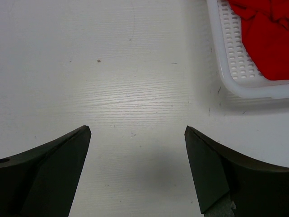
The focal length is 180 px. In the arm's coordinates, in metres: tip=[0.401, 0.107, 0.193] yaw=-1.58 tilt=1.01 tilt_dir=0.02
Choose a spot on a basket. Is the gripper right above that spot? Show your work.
Basket: at (266, 36)
Going straight down, the gripper lands at: (145, 131)
Gap right in the picture ≈ 0.219 m
Gap up in the picture ≈ 0.173 m
Picture right, in the arm's axes = (cos(yaw), sin(yaw)) = (cos(-1.58), sin(-1.58)) = (-0.009, -1.000)
Picture up, in the arm's axes = (-sin(yaw), cos(yaw)) = (1.000, -0.009)
Move = gap right * picture right + gap up * picture up = 0.219 * (-0.009, -1.000) + 0.173 * (1.000, -0.009) = (0.171, -0.221) m
Target = tip + move = (0.401, 0.107) + (0.171, -0.221) = (0.572, -0.114) m
Distance to move = sqrt(0.171^2 + (-0.221)^2) = 0.279 m
Lined up (within 0.02 m)? 0.279 >= 0.02, so no
